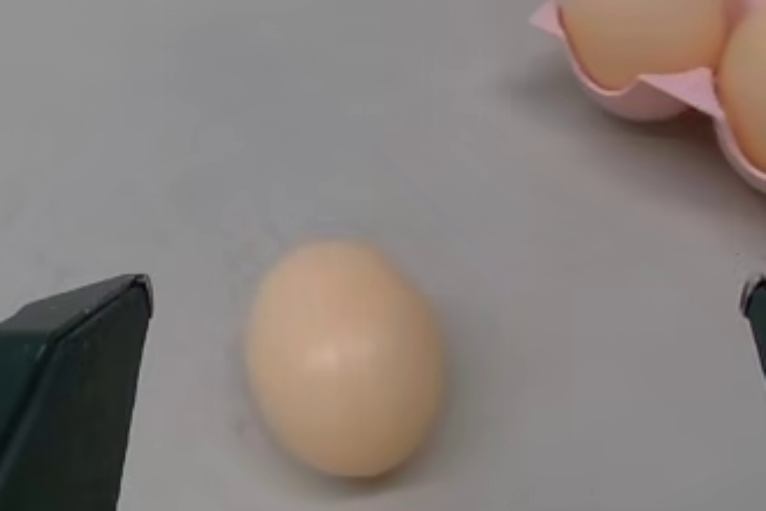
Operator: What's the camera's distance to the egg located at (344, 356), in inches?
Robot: Approximately 6.4 inches.
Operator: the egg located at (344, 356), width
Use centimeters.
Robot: Approximately 3.7 centimeters.
